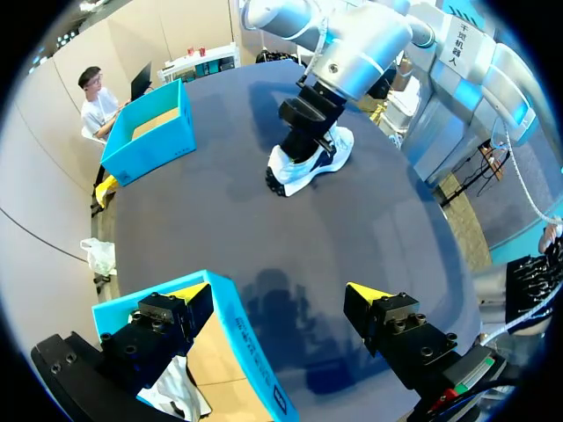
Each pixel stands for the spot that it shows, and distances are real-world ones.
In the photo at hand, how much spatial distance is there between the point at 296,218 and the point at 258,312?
0.22 meters

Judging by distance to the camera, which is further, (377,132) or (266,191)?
(377,132)

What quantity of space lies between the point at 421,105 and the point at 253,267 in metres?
1.00

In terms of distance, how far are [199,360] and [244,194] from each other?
1.336 ft

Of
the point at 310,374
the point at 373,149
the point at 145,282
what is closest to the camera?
the point at 310,374

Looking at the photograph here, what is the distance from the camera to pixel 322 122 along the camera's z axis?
0.27 meters

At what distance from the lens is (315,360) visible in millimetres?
291

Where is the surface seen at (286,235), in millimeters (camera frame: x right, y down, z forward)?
(14, 44, 406)

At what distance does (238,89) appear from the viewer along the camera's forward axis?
687 mm

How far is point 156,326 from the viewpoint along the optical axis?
51mm

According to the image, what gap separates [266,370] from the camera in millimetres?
249

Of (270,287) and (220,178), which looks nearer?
(270,287)

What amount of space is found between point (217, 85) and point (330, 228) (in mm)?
847

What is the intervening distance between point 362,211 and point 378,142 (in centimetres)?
29.4

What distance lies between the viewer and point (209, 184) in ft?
1.52

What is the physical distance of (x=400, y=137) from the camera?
1.10m

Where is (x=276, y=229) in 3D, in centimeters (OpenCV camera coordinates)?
(-0.7, 3.1, 41.2)

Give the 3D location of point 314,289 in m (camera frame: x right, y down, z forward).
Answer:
(0.071, 0.153, 0.357)

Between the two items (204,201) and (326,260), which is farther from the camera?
(204,201)

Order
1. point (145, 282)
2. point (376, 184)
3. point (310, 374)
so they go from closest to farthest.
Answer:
point (310, 374) → point (145, 282) → point (376, 184)

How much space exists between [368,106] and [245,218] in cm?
236.2

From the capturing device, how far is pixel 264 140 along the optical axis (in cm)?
53.0

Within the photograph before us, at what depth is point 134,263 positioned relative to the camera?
14.44 inches
